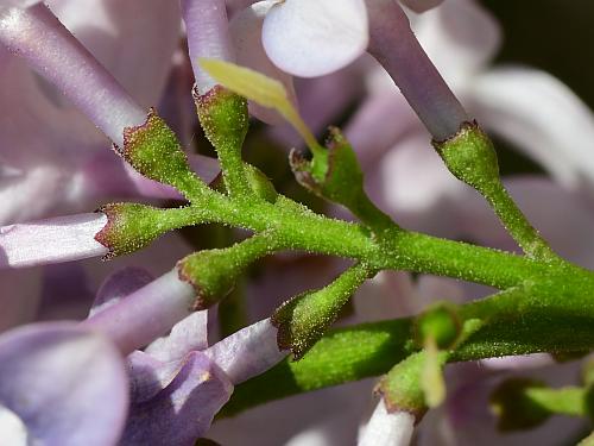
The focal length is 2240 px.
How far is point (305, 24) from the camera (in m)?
0.071
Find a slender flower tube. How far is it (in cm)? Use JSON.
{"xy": [145, 313], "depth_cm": 7.1}
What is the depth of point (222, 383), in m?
0.073
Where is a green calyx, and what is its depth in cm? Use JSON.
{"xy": [488, 183], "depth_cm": 7.4}
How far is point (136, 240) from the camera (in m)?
0.073
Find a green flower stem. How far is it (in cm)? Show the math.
Pixel: (371, 247)
Edges: (193, 205), (588, 276)
Size in pixels = sqrt((588 - 193)**2 + (276 - 205)**2) = 401 px
Actual size ~ 1.3 cm
Distance from the camera = focal length * actual size / size in pixels = 2240 * 1.3 / 401 = 7.3 cm
